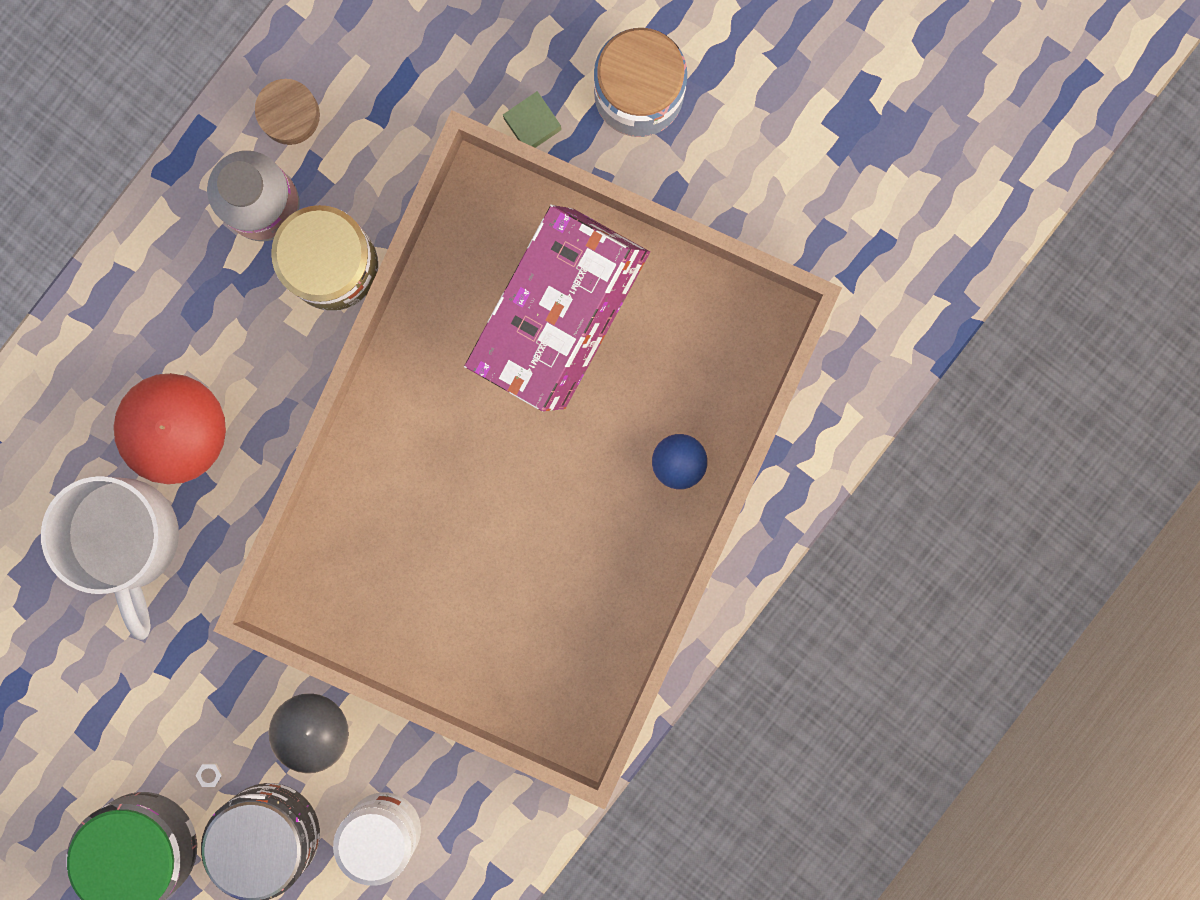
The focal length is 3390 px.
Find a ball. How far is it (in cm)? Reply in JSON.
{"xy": [308, 733], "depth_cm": 238.3}
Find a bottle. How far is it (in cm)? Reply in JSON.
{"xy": [251, 194], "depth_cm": 229.3}
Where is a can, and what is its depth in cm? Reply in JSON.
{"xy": [377, 839], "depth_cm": 230.5}
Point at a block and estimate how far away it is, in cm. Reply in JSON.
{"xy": [532, 121], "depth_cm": 241.8}
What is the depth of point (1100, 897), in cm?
242.5
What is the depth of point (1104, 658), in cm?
313.5
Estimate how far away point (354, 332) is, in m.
2.370
